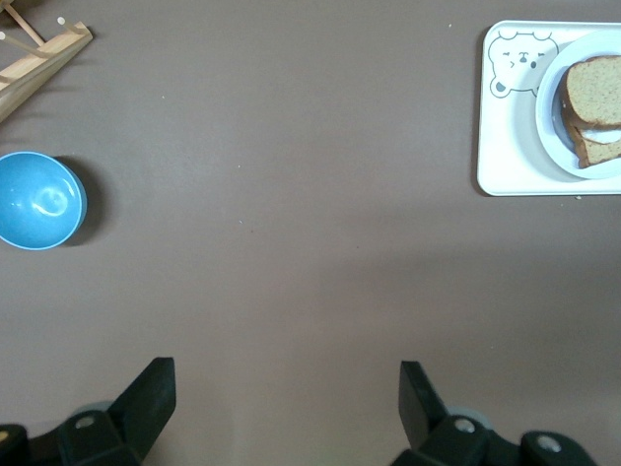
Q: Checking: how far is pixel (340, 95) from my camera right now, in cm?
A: Pixel (340, 95) lies at roughly 58.7 cm from the camera.
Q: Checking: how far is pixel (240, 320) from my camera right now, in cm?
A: Pixel (240, 320) lies at roughly 61.6 cm from the camera.
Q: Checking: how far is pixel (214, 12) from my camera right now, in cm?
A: Pixel (214, 12) lies at roughly 55.8 cm from the camera.
